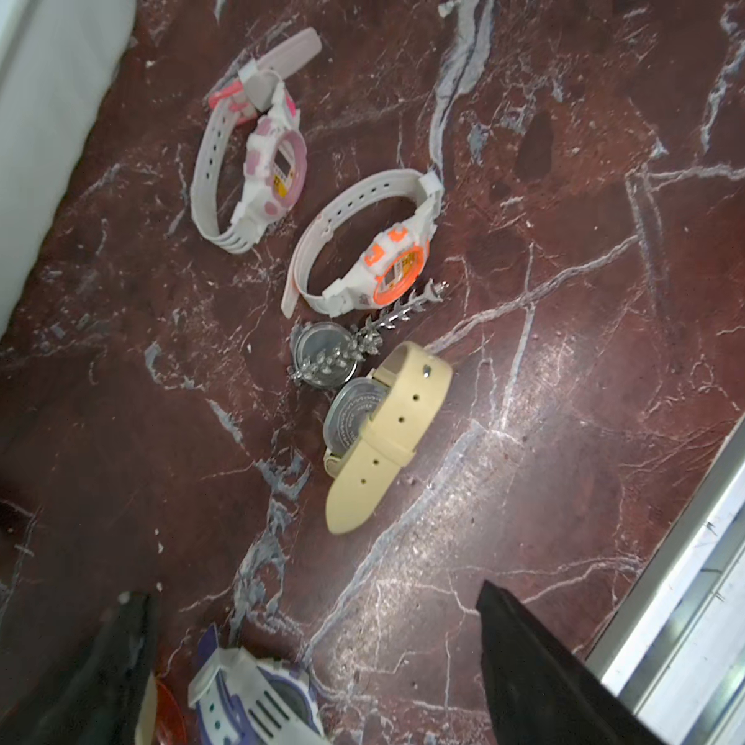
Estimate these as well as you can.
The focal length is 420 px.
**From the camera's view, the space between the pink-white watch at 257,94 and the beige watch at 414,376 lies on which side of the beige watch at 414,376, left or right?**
left

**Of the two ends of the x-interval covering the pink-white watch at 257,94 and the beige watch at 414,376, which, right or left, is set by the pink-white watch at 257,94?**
left

